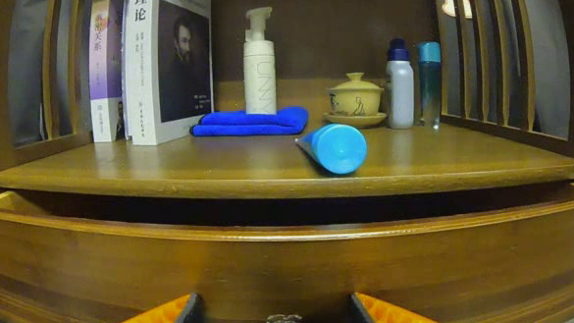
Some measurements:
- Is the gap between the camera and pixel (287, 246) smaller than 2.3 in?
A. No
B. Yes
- A
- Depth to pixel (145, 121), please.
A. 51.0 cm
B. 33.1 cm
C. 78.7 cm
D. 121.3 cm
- B
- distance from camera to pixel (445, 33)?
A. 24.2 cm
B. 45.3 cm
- B
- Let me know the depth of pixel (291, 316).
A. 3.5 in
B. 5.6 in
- B
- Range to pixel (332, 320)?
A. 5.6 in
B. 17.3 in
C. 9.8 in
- A
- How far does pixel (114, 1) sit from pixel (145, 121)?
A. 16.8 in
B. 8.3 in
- B
